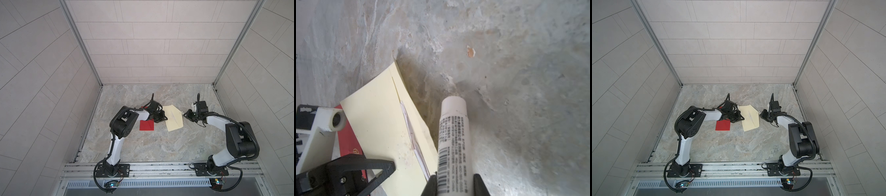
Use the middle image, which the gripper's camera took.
camera range to the white glue stick located at <454, 139>: 9 centimetres.
gripper-frame up/down to the white glue stick located at <454, 139>: Up: 3 centimetres.
